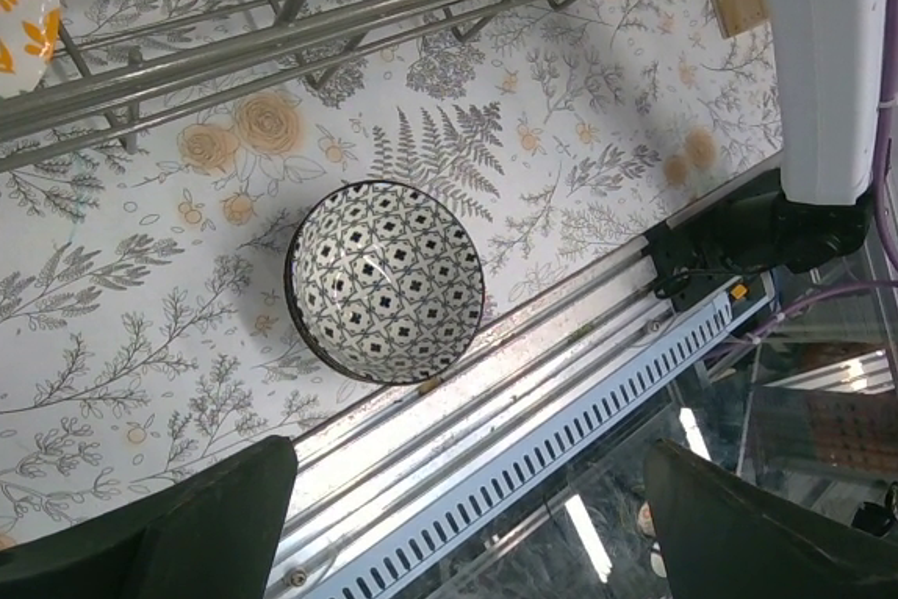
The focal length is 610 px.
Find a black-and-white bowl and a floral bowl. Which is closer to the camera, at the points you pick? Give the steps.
Black-and-white bowl: at (382, 274), depth ≈ 38.3 cm
Floral bowl: at (17, 16), depth ≈ 23.2 cm
Comparison: 23.2 < 38.3
Closer: floral bowl
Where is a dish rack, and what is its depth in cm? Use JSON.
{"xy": [105, 107], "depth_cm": 20.5}
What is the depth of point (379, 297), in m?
0.38
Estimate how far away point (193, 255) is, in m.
0.35
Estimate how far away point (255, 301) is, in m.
0.37
